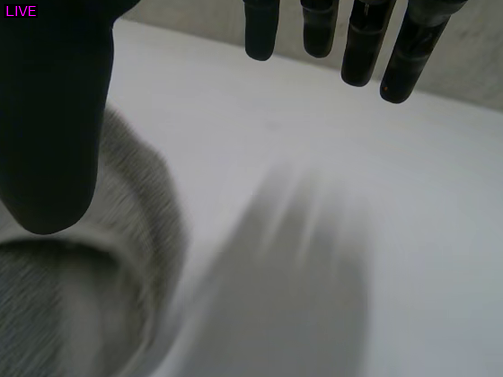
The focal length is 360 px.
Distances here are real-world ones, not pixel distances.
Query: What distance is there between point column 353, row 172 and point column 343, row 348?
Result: about 8.5 in
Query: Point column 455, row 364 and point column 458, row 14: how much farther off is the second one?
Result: about 11.4 in
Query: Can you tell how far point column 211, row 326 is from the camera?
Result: about 10.8 in
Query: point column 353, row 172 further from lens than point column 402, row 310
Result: yes
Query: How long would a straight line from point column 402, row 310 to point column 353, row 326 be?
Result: about 1.9 in
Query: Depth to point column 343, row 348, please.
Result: about 10.8 in
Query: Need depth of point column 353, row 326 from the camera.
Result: about 11.3 in
